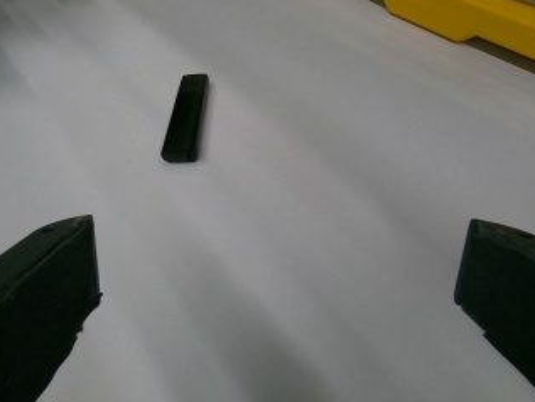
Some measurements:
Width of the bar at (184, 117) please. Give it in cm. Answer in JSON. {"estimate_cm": 1.8}
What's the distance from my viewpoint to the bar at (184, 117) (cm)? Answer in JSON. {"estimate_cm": 19.6}
